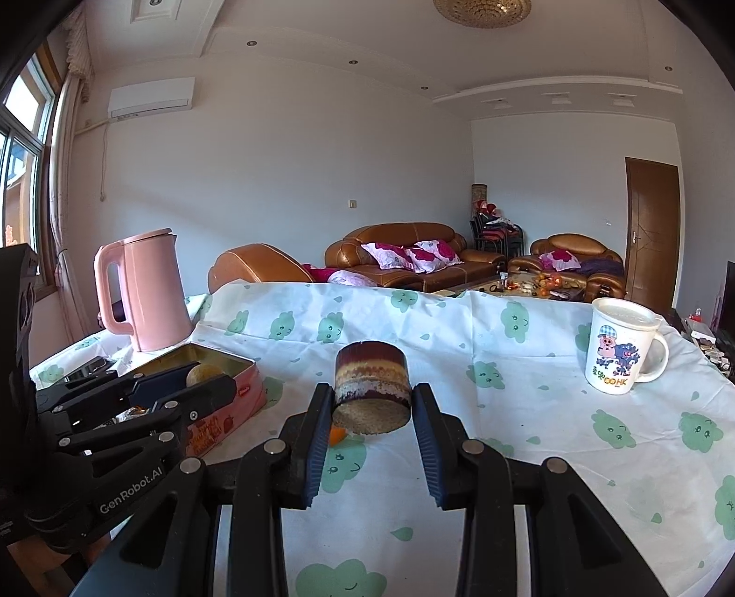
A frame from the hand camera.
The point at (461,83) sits 287.5 cm from the camera.
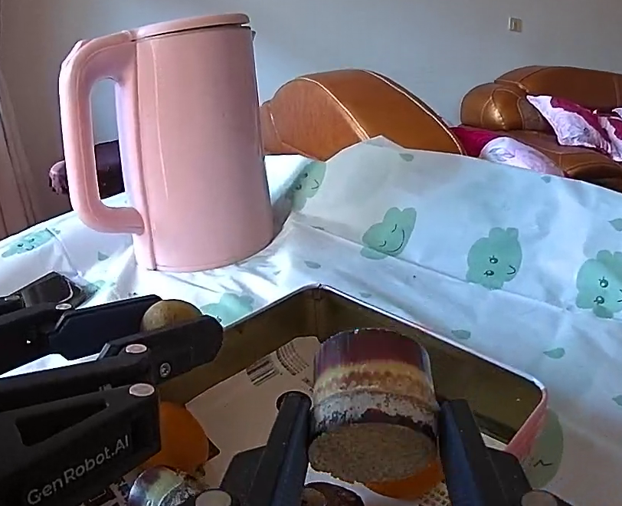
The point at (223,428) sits 22.8 cm from the camera.
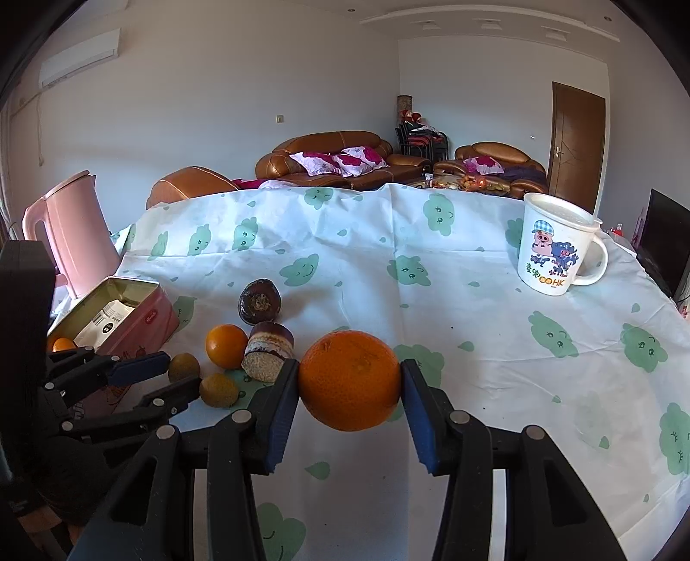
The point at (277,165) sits 225.8 cm from the camera.
